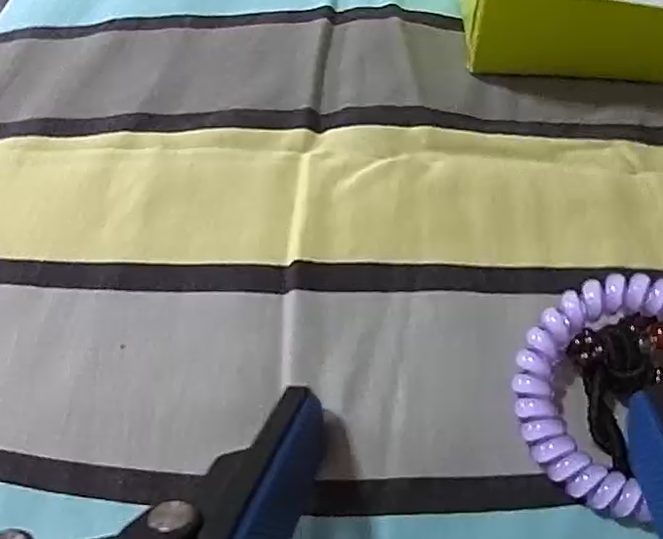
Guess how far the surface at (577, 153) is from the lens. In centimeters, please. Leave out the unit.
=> 16.1
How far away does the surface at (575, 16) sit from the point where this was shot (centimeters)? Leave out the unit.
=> 15.3
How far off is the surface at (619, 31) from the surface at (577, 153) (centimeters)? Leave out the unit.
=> 4.2
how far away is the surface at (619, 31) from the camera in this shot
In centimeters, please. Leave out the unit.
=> 15.6
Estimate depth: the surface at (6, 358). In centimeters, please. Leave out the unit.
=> 14.0
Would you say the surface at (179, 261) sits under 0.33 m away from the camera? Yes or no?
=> yes
